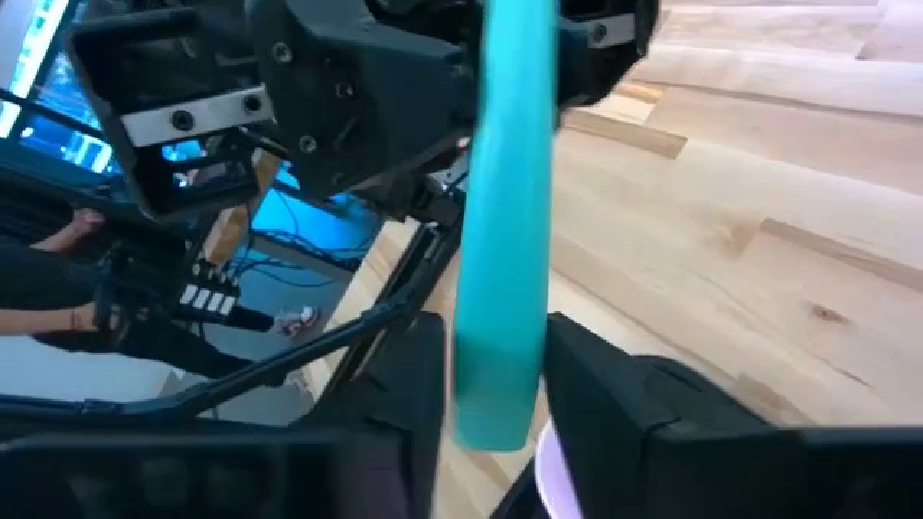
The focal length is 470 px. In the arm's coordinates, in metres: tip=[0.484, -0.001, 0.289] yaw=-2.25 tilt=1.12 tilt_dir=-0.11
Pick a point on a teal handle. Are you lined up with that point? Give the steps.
Teal handle: pixel (496, 382)
Where the gripper would land, going straight down: (505, 338)
Offset right in the image ≈ 0.002 m
Offset up in the image ≈ -0.012 m
Image right, in the arm's axes = (cos(yaw), sin(yaw)) = (cos(-2.25), sin(-2.25)) = (-0.628, -0.778)
Image up, in the arm's axes = (-sin(yaw), cos(yaw)) = (0.778, -0.628)
Move = offset right × image right + offset up × image up = 0.002 × (-0.628, -0.778) + (-0.012) × (0.778, -0.628) = (-0.011, 0.006) m
Goal = tip + move = (0.484, -0.001) + (-0.011, 0.006) = (0.473, 0.005) m
Distance to move = √((-0.011)² + 0.006²) = 0.013 m
Lined up (within 0.02 m)? 0.013 < 0.02, so yes
